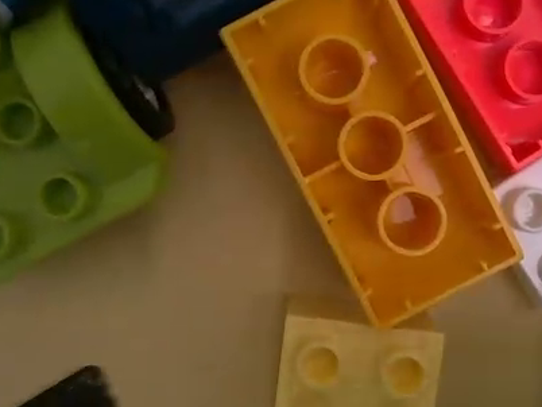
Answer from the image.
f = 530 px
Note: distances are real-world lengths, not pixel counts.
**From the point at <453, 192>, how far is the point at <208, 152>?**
0.057 m

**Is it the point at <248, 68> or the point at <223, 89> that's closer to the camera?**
The point at <248, 68>

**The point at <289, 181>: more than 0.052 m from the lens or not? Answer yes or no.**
Yes

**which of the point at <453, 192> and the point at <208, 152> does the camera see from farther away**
The point at <208, 152>

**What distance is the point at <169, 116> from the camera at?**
0.116 m

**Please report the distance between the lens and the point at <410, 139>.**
0.103 m

